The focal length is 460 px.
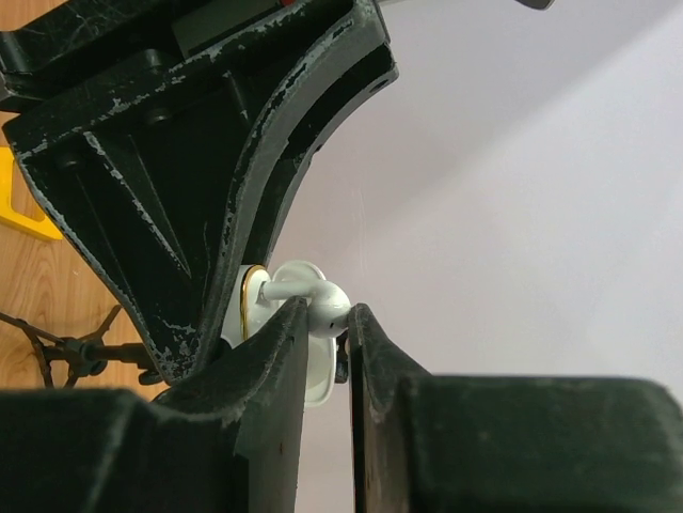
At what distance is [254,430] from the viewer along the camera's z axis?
2.79 inches

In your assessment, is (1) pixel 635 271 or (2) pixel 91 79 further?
(1) pixel 635 271

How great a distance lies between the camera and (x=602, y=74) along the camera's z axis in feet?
2.05

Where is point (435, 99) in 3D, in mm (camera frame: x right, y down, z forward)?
(147, -242, 705)

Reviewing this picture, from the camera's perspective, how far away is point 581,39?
2.108 feet

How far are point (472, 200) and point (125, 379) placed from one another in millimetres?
521

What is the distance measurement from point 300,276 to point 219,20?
83mm

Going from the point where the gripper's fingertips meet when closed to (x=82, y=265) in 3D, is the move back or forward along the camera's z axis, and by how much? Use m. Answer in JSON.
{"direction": "forward", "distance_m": 0.370}

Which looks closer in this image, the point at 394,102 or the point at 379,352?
the point at 379,352

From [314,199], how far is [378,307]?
0.682 feet

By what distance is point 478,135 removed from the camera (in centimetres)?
67.3

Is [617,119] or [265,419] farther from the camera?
[617,119]

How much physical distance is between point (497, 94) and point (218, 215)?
65.0 centimetres

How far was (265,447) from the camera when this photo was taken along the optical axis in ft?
0.26

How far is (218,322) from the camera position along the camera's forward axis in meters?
0.14

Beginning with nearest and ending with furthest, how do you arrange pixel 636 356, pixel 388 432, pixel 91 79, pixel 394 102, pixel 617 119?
1. pixel 388 432
2. pixel 91 79
3. pixel 636 356
4. pixel 617 119
5. pixel 394 102

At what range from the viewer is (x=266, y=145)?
0.11m

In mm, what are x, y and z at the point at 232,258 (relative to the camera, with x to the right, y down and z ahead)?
(-31, 0, 128)

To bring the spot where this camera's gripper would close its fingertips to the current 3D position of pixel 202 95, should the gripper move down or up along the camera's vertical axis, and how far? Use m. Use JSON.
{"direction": "up", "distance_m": 0.057}

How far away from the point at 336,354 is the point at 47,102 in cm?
10.8

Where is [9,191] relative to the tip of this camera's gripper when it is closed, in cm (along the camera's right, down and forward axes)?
(-31.1, -7.9, 28.4)

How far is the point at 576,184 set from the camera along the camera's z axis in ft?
2.02

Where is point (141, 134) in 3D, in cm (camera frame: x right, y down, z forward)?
(-5.3, -3.3, 12.2)

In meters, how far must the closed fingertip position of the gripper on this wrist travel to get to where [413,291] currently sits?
0.54

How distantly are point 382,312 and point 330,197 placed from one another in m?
0.21

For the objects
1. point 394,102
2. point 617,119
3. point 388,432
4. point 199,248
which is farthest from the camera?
point 394,102

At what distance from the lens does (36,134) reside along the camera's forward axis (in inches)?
4.50
